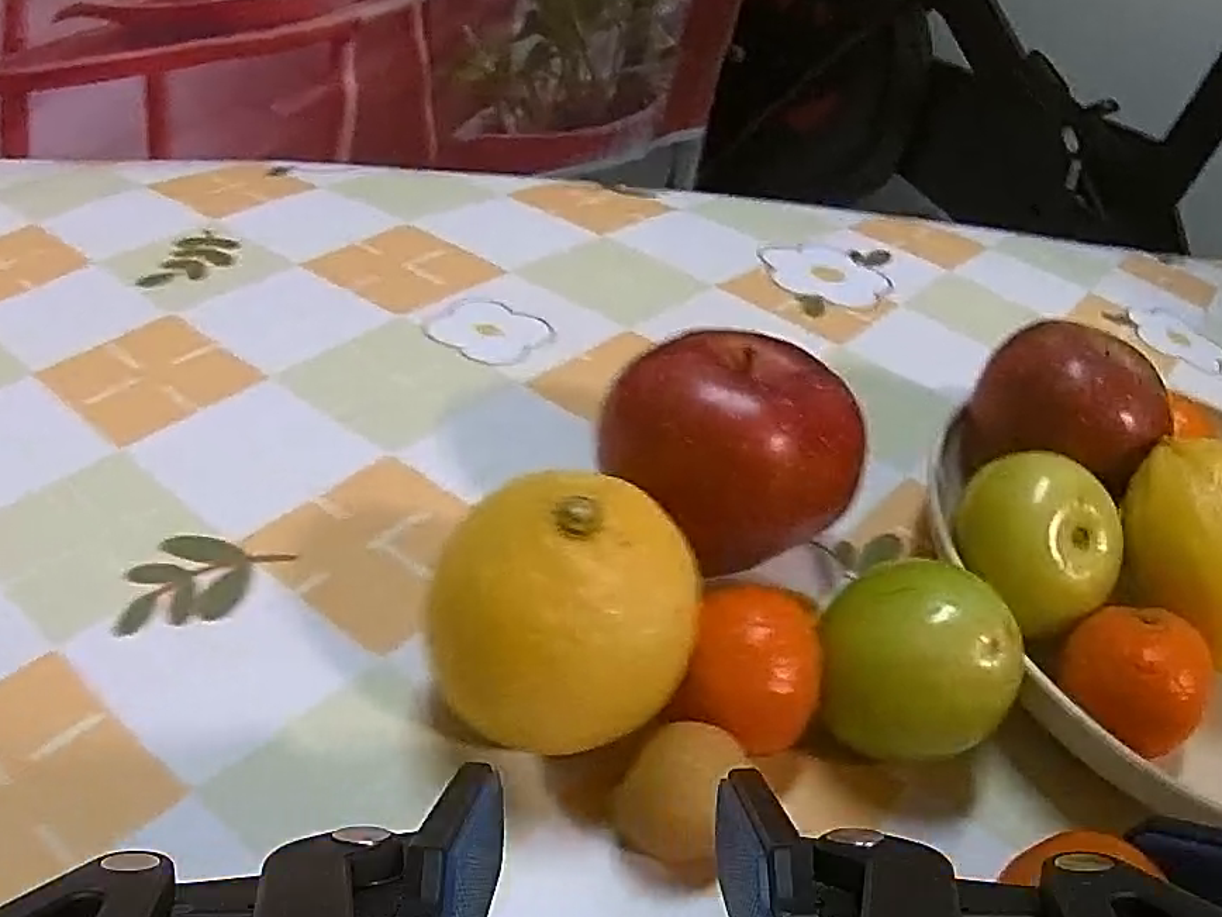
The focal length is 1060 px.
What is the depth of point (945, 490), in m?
0.292
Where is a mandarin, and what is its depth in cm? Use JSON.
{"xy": [760, 669], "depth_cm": 21.3}
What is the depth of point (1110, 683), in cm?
22.6
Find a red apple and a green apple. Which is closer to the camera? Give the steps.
Red apple: at (732, 451), depth: about 23.6 cm
Green apple: at (922, 662), depth: about 20.8 cm
Depths: 20.8 < 23.6
Closer: green apple
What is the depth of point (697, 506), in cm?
24.0
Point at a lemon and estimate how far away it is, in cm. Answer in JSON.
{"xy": [563, 613], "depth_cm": 18.8}
